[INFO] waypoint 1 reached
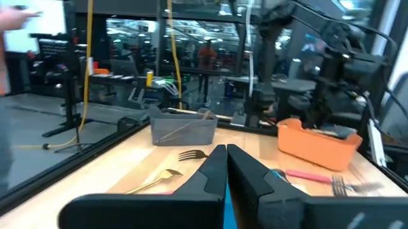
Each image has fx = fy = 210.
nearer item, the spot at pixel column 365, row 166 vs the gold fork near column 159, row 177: gold fork near column 159, row 177
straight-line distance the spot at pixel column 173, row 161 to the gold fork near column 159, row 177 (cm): 8.8
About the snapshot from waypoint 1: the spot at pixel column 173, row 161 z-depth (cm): 50.3
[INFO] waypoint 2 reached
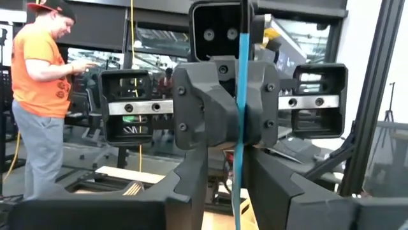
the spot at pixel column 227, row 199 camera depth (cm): 58.8
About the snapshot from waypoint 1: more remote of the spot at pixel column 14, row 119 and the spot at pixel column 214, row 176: spot at pixel column 14, row 119
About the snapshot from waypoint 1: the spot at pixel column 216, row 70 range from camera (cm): 366.5
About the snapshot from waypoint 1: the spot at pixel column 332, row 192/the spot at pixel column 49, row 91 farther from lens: spot at pixel column 49, row 91
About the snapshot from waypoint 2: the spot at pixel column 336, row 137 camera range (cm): 15.6
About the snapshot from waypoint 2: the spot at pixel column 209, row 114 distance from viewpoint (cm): 10.3
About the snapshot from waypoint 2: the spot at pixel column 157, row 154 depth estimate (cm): 338.8
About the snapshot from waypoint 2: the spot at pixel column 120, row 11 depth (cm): 305.1
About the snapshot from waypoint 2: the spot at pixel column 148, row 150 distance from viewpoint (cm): 338.3
